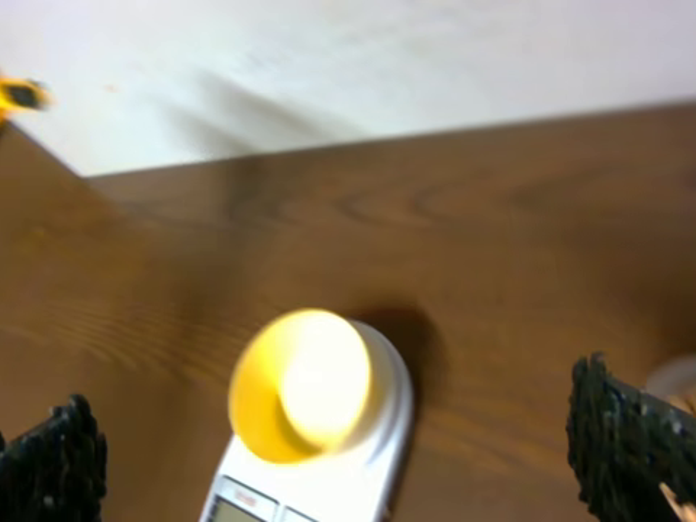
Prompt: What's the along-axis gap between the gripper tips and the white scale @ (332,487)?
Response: 7.1 inches in the pointing direction.

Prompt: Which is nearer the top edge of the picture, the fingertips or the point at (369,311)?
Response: The point at (369,311) is nearer the top of the picture than the fingertips.

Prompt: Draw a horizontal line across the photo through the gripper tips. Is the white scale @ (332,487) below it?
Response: Yes.

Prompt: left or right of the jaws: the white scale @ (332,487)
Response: The white scale @ (332,487)? right.

